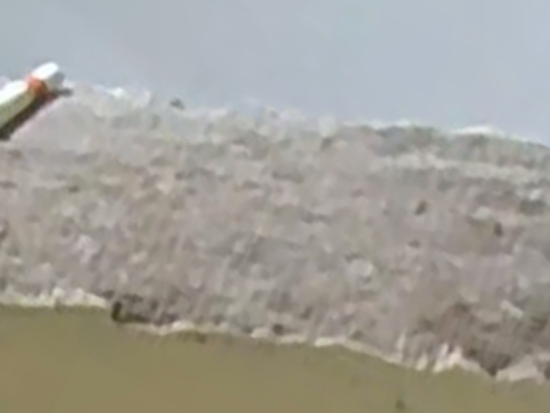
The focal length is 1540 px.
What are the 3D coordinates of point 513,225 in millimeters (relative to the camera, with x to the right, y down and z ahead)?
(59, 5, 386)

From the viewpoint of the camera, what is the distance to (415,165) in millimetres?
420

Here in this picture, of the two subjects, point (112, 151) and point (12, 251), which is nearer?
point (12, 251)

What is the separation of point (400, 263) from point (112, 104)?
5.13 inches

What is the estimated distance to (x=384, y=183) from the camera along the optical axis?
1.342 ft

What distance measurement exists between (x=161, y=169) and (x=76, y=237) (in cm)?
3.8

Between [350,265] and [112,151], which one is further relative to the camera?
[112,151]

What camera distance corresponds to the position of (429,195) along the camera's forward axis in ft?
1.316

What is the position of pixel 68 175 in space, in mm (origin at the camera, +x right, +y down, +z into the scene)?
(-55, -8, 412)

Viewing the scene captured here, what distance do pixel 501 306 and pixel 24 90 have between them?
0.575 feet

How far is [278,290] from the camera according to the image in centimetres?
36.3

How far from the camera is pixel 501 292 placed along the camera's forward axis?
0.358 m

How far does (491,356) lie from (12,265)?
11.9 cm

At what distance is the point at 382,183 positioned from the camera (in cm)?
40.9

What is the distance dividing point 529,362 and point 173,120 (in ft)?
0.509

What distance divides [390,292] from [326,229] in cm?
3.4

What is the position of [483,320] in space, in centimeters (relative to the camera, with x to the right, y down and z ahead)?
(4.7, 2.6, 34.9)

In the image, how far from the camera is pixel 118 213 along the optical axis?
0.395m

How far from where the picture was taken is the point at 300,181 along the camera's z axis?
410 millimetres

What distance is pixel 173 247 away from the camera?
38.0 cm

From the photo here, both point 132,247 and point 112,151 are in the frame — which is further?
point 112,151
